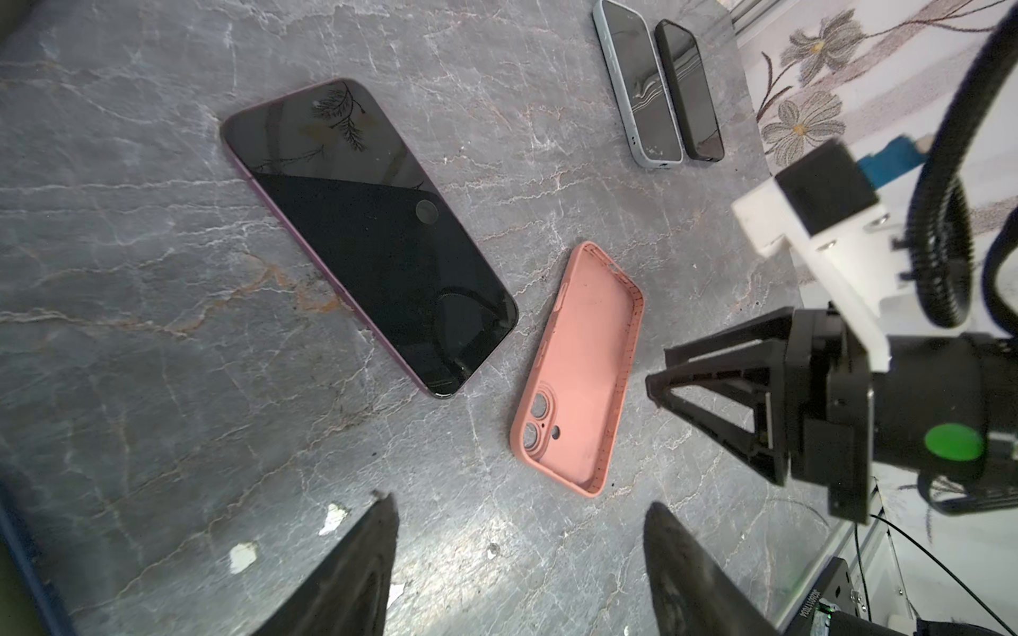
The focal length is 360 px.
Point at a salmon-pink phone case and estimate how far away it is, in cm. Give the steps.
Position in the image: (574, 394)
Opposite edges: (551, 476), (620, 269)
Size in the image = sqrt((620 - 551)**2 + (476 - 269)**2) = 218 px
Physical size ~ 15.1 cm
Depth = focal length * physical size / size in the image = 360 * 15.1 / 218 = 24.9 cm
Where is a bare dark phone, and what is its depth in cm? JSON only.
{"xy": [676, 43], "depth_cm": 39.9}
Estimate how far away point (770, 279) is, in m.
0.457
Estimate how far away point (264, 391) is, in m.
0.142
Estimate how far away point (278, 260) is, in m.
0.153
